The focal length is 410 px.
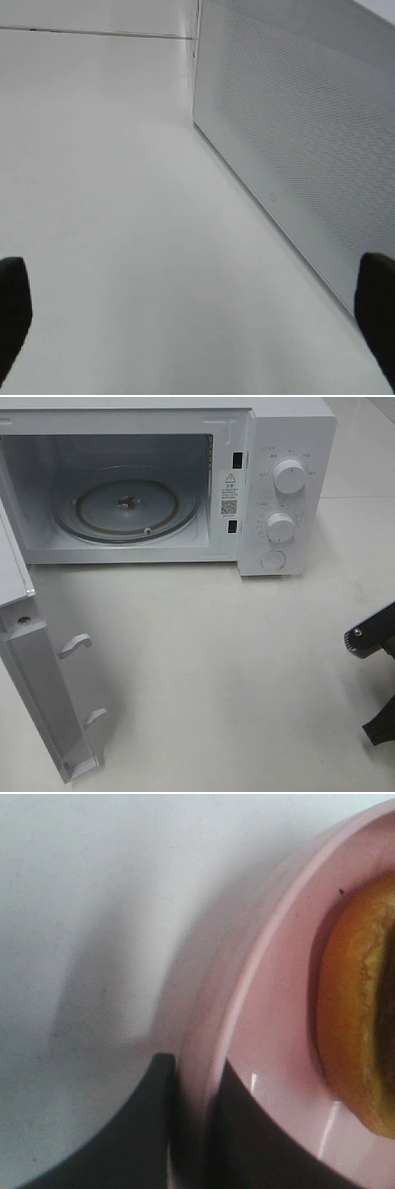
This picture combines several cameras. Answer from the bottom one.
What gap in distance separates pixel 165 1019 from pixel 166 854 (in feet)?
0.187

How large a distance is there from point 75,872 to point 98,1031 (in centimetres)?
4.8

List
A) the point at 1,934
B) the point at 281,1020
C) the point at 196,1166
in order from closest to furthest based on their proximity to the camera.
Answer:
1. the point at 196,1166
2. the point at 1,934
3. the point at 281,1020

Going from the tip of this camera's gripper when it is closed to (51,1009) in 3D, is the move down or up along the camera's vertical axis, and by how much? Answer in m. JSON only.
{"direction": "up", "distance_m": 0.022}

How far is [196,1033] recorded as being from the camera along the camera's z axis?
0.097 meters

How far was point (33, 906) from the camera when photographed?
11.4 centimetres

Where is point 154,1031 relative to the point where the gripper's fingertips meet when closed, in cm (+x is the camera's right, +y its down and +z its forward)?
(-1.2, -1.3, 1.5)

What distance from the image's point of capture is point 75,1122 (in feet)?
0.397

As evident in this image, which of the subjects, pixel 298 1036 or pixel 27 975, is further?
pixel 298 1036

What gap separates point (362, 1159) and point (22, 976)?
14.0cm

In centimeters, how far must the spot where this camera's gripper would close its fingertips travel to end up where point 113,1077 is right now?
2.5

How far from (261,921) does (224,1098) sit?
0.041 metres

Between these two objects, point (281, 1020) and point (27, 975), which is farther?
point (281, 1020)

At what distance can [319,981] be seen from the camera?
13.7cm

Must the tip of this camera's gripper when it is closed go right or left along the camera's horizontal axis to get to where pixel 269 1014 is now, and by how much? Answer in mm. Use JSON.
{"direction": "right", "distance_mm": 25}

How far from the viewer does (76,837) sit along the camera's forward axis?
121 millimetres

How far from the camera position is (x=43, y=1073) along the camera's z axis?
116 millimetres

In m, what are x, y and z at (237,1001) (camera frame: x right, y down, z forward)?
(0.009, 0.002, 0.089)

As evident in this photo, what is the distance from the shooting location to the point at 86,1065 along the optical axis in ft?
0.404

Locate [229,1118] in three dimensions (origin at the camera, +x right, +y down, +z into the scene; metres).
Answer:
(0.007, 0.026, 0.087)

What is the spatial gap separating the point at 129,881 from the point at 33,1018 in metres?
0.052

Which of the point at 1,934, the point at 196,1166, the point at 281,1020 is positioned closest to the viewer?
the point at 196,1166

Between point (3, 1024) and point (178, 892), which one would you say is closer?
point (3, 1024)

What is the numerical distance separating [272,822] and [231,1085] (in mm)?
115

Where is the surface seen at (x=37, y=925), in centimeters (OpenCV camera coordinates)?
(-4.5, -1.8, 11.4)

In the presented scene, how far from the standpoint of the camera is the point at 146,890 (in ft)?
0.445

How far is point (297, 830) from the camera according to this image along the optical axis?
173 mm
